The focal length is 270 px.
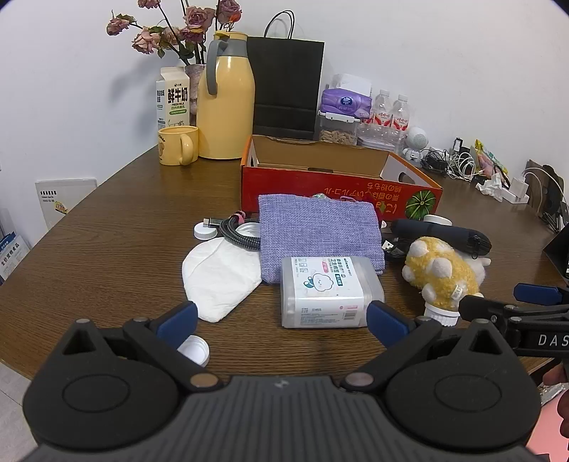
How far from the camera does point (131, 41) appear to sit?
0.591m

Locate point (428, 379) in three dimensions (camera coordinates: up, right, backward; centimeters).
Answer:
(-3.6, 3.7, -5.4)

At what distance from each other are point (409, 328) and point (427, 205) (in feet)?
1.195

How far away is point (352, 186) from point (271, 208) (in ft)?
0.489

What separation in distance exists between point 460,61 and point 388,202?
78.3 centimetres

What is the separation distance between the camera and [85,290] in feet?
0.717

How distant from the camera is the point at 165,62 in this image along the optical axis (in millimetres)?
651

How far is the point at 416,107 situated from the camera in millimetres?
744

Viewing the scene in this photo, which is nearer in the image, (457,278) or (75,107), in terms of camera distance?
(457,278)

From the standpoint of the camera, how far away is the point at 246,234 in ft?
0.951

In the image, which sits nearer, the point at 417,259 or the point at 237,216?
the point at 417,259

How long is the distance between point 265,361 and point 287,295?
0.183 ft

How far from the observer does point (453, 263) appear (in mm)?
209

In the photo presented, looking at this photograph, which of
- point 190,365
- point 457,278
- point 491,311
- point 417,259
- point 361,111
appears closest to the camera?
point 190,365

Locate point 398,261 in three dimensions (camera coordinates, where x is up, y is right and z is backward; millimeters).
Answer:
(-31, 147, -315)

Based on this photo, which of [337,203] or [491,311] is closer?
[491,311]

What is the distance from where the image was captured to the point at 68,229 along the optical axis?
30.4 cm

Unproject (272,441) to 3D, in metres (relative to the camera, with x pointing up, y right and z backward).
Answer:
(-0.039, -0.002, -0.040)

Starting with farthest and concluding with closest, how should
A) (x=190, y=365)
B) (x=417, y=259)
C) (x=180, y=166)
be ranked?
(x=180, y=166), (x=417, y=259), (x=190, y=365)

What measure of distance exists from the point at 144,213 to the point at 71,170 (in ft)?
2.758

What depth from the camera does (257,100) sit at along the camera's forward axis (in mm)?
653

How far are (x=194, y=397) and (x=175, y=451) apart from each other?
0.017m

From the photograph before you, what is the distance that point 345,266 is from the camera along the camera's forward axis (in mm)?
228
